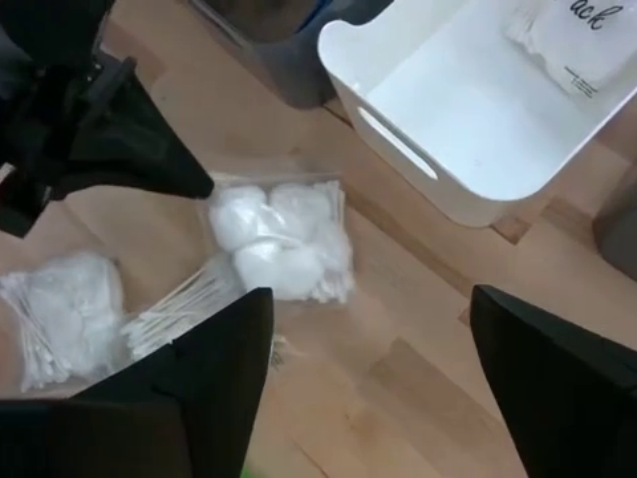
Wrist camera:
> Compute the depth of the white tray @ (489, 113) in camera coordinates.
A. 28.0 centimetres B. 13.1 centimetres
A.
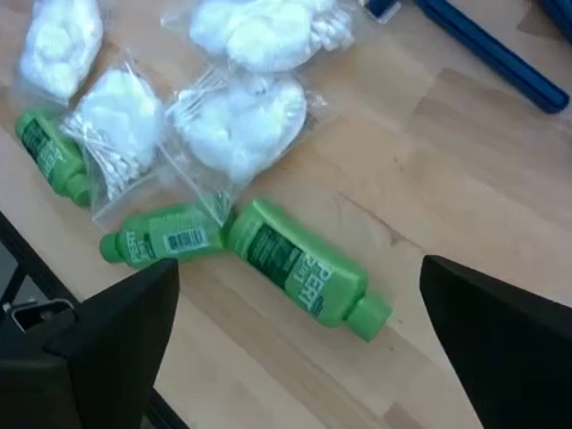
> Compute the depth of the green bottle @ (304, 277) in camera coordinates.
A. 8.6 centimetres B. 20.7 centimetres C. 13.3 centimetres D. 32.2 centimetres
B.
